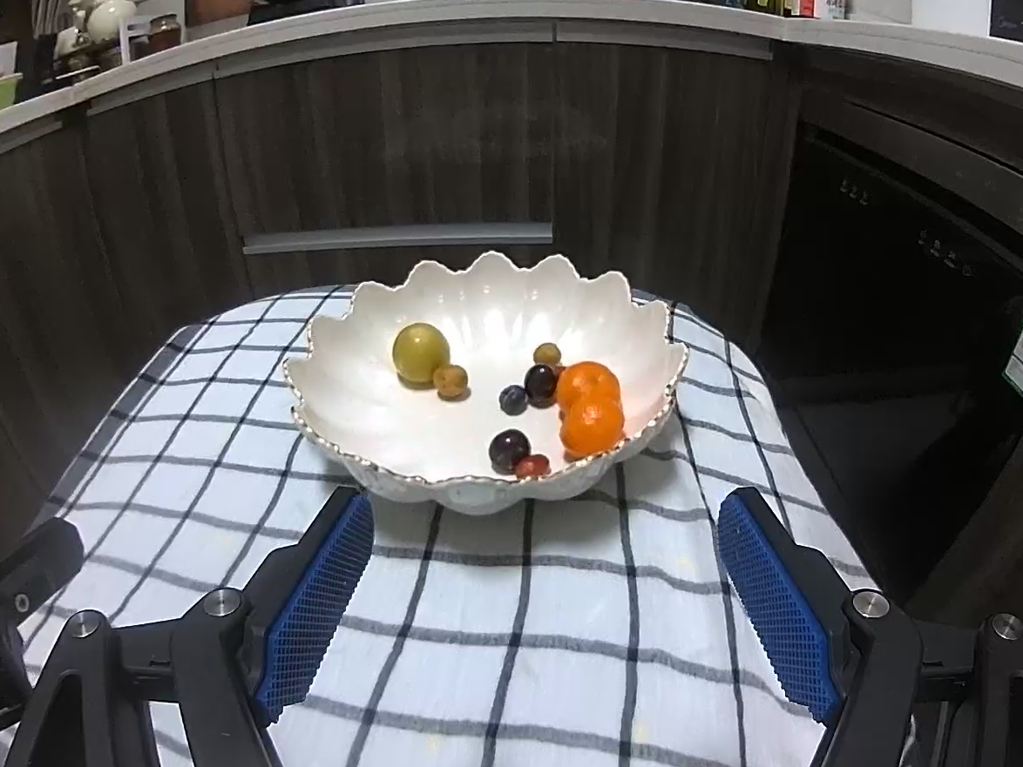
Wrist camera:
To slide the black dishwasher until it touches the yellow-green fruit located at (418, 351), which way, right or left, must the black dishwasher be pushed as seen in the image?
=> left
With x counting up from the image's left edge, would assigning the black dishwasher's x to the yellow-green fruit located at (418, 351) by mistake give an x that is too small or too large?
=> too large
